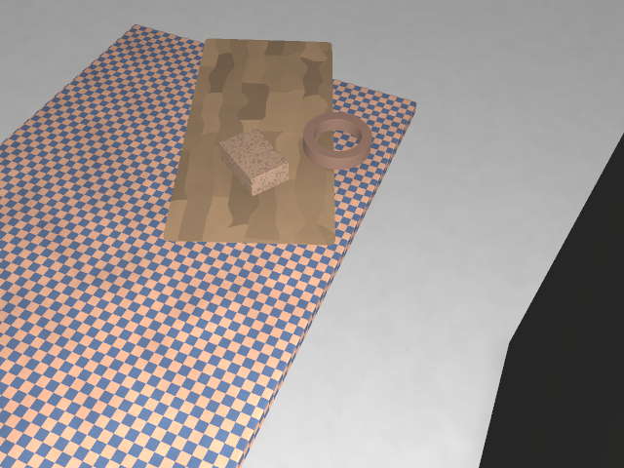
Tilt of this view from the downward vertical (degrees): 40 deg
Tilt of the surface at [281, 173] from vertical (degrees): 1 deg
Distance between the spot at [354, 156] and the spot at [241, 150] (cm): 17.2 centimeters
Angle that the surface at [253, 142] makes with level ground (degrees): 0 deg
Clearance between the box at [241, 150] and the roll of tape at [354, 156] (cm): 5.2 centimeters
